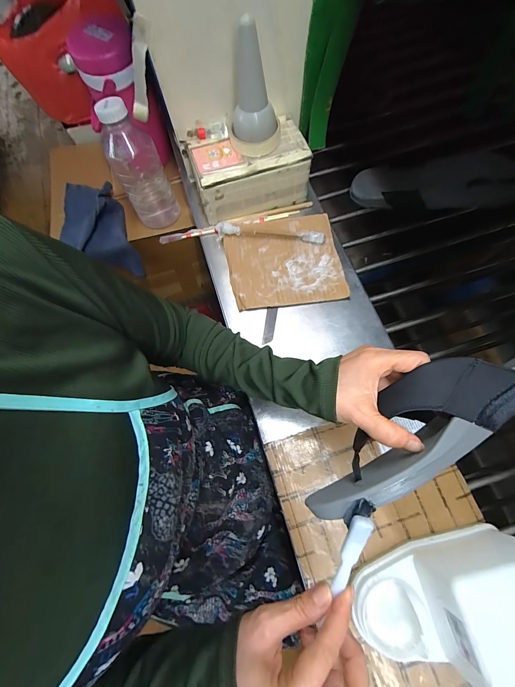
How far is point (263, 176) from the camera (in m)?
0.476
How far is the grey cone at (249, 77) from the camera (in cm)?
41.2
